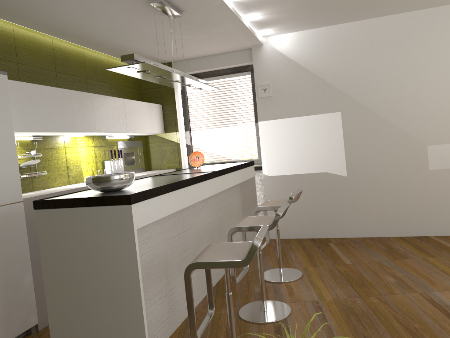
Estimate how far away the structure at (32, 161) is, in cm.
374.1
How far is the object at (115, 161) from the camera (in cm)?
492.3
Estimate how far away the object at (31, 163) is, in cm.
368.5
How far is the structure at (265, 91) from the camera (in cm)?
529.3
